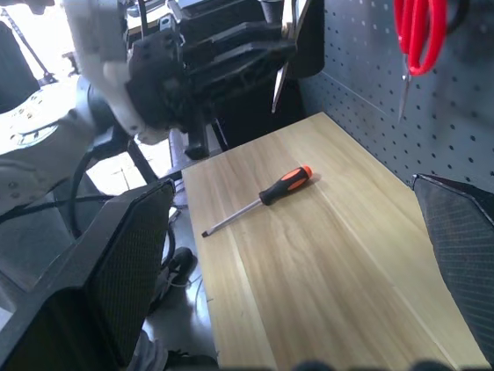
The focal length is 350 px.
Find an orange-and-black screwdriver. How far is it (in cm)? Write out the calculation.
Location: (299, 177)
Edges: (203, 236), (311, 169)
Apparent size = sqrt((311 - 203)^2 + (236 - 169)^2) = 127 px
Real size ≈ 17.9 cm
Distance = focal length * real size / apparent size = 350 * 17.9 / 127 = 49.3 cm
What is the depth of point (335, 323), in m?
0.334
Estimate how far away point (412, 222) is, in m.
0.399
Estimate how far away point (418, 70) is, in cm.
26.6
